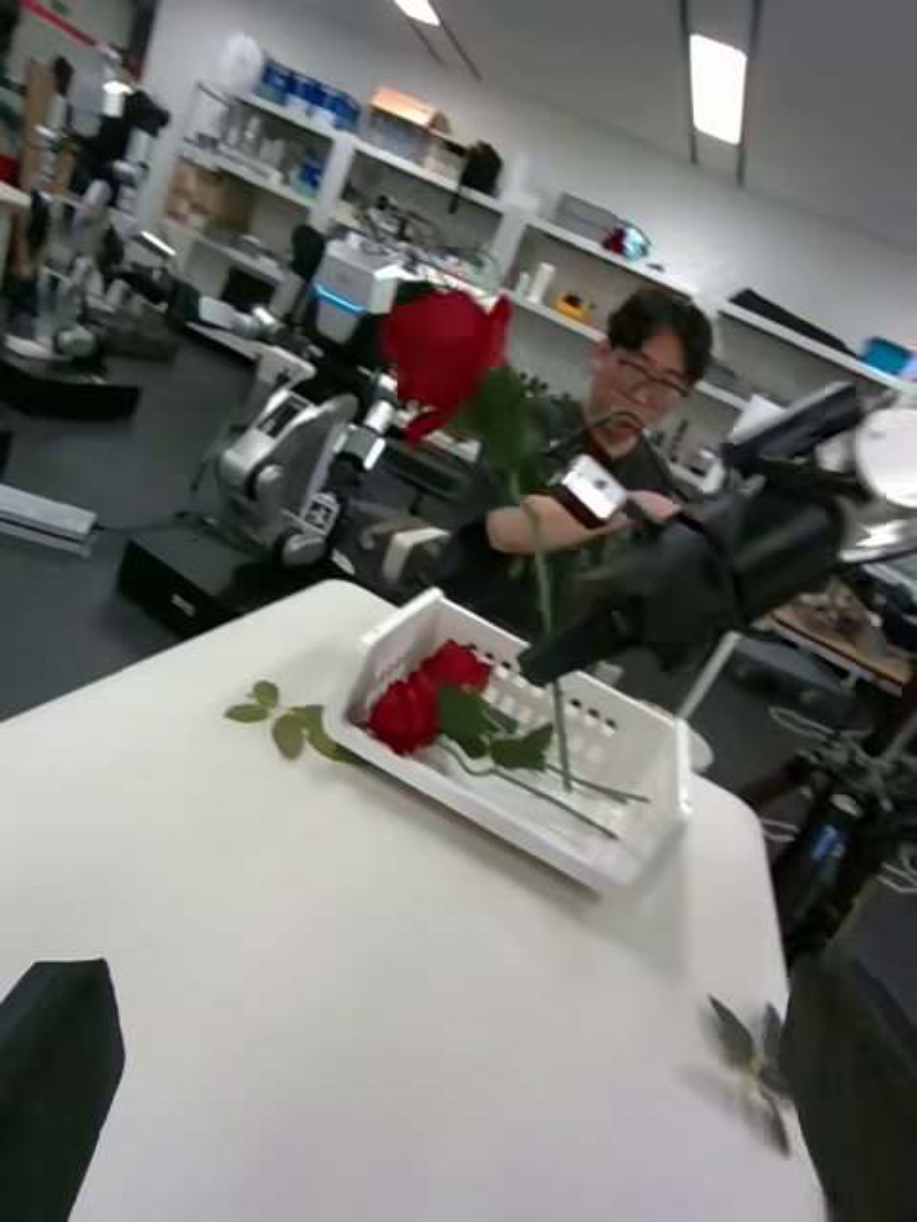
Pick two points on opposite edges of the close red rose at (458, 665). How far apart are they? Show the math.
True size ≈ 8.1 cm
Edge pixels: (426, 660), (490, 671)
Apparent size = sqrt((490 - 426)^2 + (671 - 660)^2) = 65 px
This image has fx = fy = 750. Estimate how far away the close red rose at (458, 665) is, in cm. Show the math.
Distance from the camera = focal length * true size / apparent size = 750 * 8.1 / 65 = 93.5 cm
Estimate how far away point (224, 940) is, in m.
0.520
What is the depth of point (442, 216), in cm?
536.8
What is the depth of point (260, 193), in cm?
557.7
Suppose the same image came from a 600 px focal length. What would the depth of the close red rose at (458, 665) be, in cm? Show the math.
Distance from the camera = focal length * true size / apparent size = 600 * 8.1 / 65 = 74.8 cm
